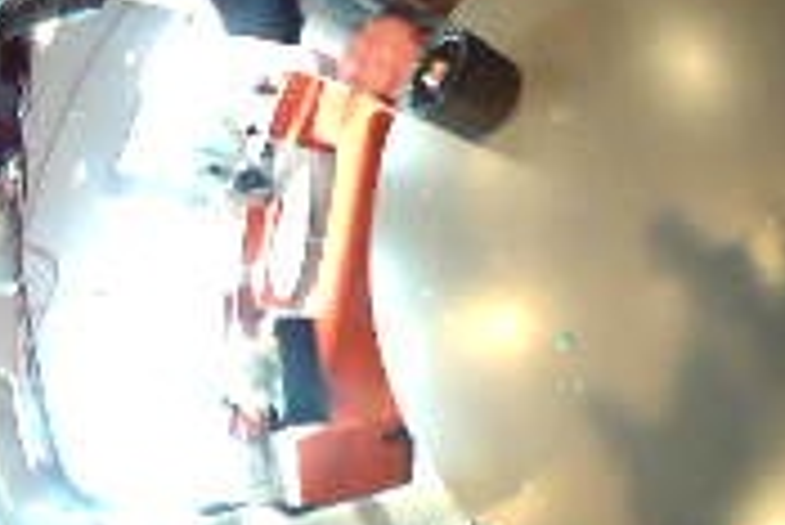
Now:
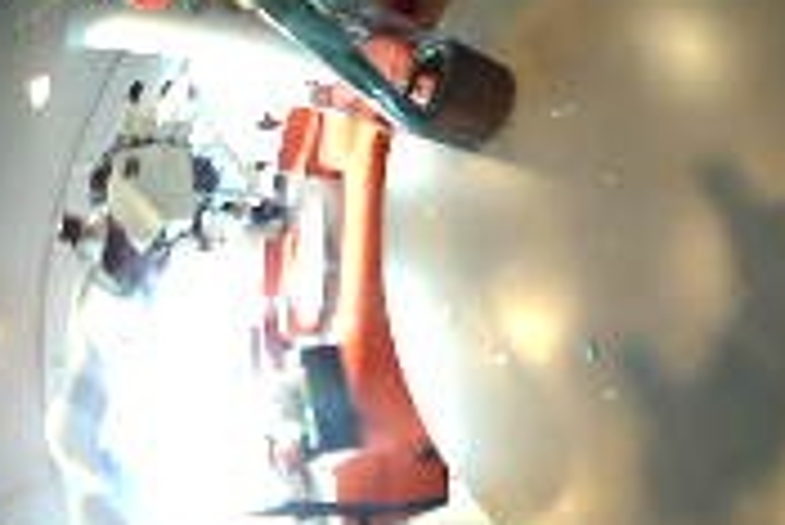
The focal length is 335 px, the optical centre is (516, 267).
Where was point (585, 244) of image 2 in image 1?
[574, 246]
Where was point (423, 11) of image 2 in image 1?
out of view
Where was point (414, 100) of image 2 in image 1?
[424, 85]
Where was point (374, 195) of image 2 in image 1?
[367, 173]
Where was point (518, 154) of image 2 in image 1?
[517, 151]
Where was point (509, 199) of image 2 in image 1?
[503, 194]
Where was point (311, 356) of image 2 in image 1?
[285, 328]
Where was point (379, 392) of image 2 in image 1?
[349, 370]
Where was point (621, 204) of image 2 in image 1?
[613, 211]
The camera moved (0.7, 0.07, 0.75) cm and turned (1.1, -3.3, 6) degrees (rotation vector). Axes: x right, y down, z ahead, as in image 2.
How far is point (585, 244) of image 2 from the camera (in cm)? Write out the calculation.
In image 1: (574, 246)
Lens distortion: small
Corrected for the turn = (574, 246) rotated by (-1.1, 3.3, -6) degrees = (592, 245)
Disparity in x = 592 - 585 = 7 px, too small to triangulate
Estimated depth: about 29.0 cm
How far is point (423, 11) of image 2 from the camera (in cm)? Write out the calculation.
In image 1: out of view, so can't triangulate
Estimated depth: about 217.7 cm
